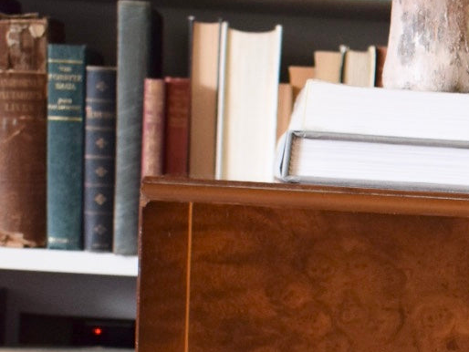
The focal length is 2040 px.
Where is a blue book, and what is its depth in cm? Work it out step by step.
Pixel: (66, 142)
Endpoints: (64, 247), (67, 44)
Size in pixels = √((67 - 64)² + (247 - 44)²) = 203 px
Physical size ≈ 20.5 cm
Depth = focal length × physical size / size in pixels = 2040 × 20.5 / 203 = 206.0 cm
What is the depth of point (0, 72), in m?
2.037
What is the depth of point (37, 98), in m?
2.049
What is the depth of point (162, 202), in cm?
138.0
